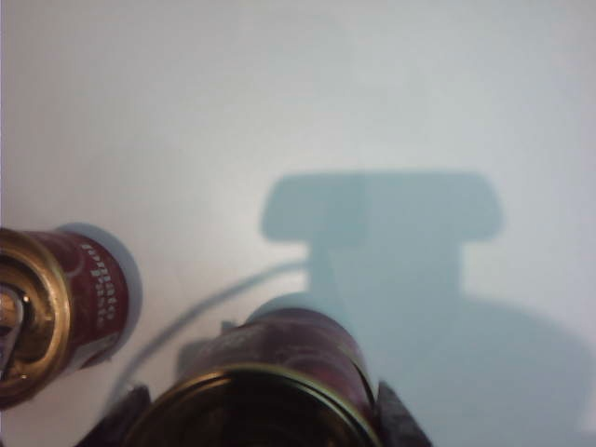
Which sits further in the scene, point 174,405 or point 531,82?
point 531,82

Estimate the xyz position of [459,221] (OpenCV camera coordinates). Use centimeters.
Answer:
(5.5, 0.0, 15.0)

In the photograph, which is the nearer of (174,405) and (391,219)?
(174,405)

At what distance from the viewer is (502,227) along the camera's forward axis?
14.9 cm

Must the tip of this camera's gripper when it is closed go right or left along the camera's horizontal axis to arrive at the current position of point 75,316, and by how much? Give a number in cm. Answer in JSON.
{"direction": "left", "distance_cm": 5.9}

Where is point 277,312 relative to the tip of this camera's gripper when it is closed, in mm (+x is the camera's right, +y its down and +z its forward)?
(-1, -5, 57)

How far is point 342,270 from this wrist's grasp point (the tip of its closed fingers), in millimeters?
65

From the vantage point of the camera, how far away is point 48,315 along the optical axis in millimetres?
124

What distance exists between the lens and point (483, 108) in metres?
0.151

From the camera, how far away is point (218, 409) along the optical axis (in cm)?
7.8

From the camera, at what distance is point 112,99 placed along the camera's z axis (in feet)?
0.533

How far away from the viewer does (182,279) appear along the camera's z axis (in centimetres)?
15.7

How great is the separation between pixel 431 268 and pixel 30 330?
129mm

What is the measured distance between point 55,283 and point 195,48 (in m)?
0.096

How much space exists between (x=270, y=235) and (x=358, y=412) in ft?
0.288

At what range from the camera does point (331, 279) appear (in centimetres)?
15.3

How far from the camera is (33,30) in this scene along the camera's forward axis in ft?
0.547

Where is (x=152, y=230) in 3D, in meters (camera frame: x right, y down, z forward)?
(-0.057, 0.003, 0.159)

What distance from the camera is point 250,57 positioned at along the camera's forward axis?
0.159m

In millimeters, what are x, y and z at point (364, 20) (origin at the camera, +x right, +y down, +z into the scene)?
(22, -74, 156)

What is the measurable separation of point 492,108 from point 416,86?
0.027 metres

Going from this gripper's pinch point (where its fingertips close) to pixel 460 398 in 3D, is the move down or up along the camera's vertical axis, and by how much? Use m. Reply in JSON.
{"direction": "down", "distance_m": 0.024}

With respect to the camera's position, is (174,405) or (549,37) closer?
(174,405)

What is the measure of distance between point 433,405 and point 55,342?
0.406 feet
